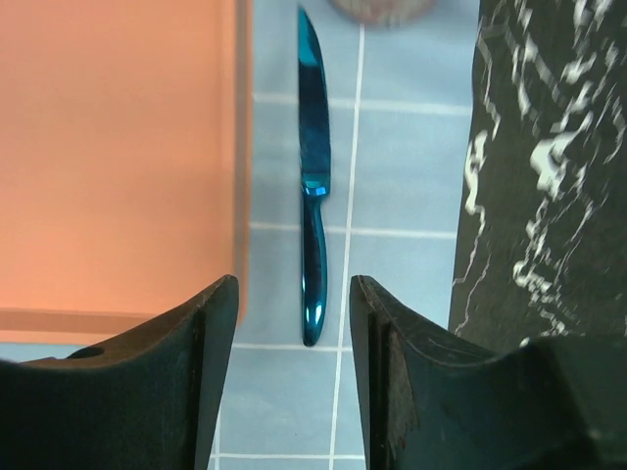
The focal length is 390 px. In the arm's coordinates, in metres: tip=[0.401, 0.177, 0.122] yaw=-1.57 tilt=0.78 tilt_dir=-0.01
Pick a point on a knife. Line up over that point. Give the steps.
Knife: pixel (314, 137)
Going straight down, the gripper lands at: (295, 247)
Error right in the picture ≈ 0.012 m
Error up in the picture ≈ 0.071 m
Picture right, in the arm's axes = (cos(yaw), sin(yaw)) = (cos(-1.57), sin(-1.57)) = (0.001, -1.000)
Picture up, in the arm's axes = (-sin(yaw), cos(yaw)) = (1.000, 0.001)
Move = error right · picture right + error up · picture up = 0.012 · (0.001, -1.000) + 0.071 · (1.000, 0.001) = (0.071, -0.012) m
Goal = tip + move = (0.401, 0.177) + (0.071, -0.012) = (0.472, 0.165) m
Length of the move = √(0.071² + (-0.012)²) = 0.072 m
Already lined up (within 0.02 m)? 0.072 ≥ 0.02, so no
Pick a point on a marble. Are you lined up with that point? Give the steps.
Marble: pixel (541, 257)
Going straight down, the gripper lands at: (295, 247)
Error right in the picture ≈ 0.171 m
Error up in the picture ≈ -0.007 m
Picture right, in the arm's axes = (cos(yaw), sin(yaw)) = (cos(-1.57), sin(-1.57)) = (0.001, -1.000)
Picture up, in the arm's axes = (-sin(yaw), cos(yaw)) = (1.000, 0.001)
Move = error right · picture right + error up · picture up = 0.171 · (0.001, -1.000) + (-0.007) · (1.000, 0.001) = (-0.007, -0.171) m
Goal = tip + move = (0.401, 0.177) + (-0.007, -0.171) = (0.394, 0.006) m
Length of the move = √((-0.007)² + (-0.171)²) = 0.171 m
Lined up (within 0.02 m)? 0.171 ≥ 0.02, so no
